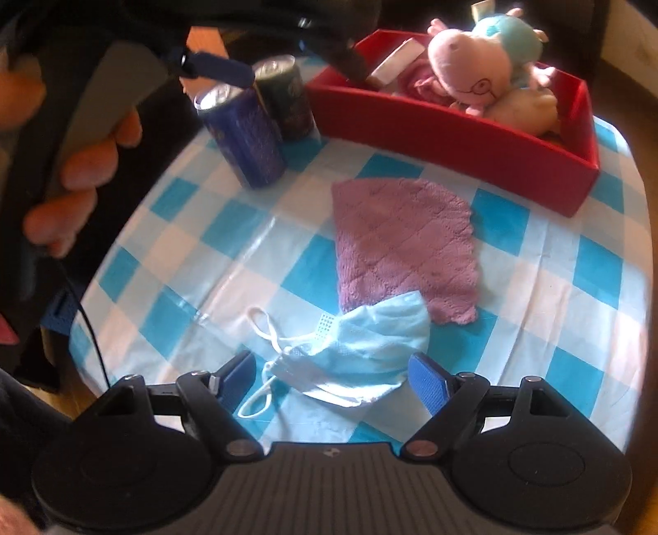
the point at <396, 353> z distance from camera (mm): 180
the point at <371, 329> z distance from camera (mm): 191
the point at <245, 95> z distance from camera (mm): 204
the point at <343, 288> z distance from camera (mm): 231
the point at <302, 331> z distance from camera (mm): 231
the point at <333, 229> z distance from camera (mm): 262
